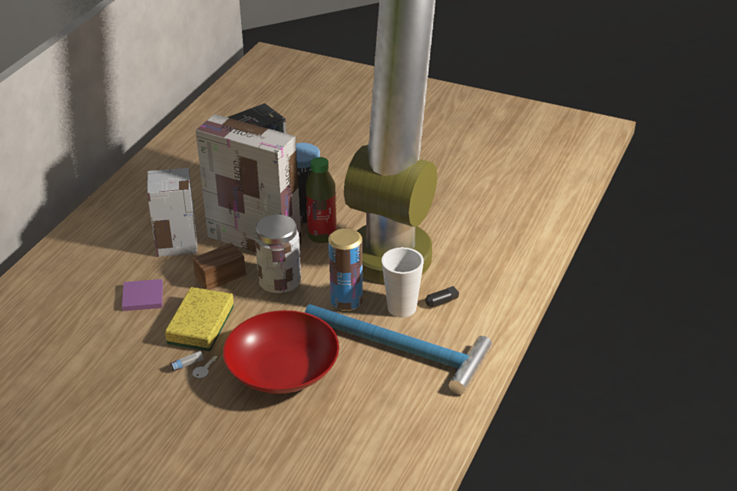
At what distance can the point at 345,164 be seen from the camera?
221.7 centimetres

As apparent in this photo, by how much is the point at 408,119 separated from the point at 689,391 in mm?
1464

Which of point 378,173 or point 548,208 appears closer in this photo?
point 378,173

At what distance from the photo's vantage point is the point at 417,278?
1816 millimetres

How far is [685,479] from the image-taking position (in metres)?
2.689

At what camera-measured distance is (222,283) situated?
6.337 ft

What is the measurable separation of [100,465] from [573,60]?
3.063 metres

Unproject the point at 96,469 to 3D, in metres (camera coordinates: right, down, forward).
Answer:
(-0.380, 0.314, 1.614)

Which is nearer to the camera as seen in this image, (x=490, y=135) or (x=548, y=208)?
(x=548, y=208)

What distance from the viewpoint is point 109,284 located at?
1936mm

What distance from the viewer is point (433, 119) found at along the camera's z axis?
2.345m

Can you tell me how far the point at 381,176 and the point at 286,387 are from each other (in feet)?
1.251

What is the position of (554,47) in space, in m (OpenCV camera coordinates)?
(0.704, -0.750, 4.365)

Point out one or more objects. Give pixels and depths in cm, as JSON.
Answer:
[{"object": "block", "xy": [219, 266], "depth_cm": 190.8}, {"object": "cup", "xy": [402, 280], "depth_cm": 180.6}]

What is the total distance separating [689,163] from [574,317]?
88.8 cm

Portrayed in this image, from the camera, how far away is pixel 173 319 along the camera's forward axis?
5.979ft

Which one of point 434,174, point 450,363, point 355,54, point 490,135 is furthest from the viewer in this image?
point 355,54

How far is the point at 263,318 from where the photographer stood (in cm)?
180.9
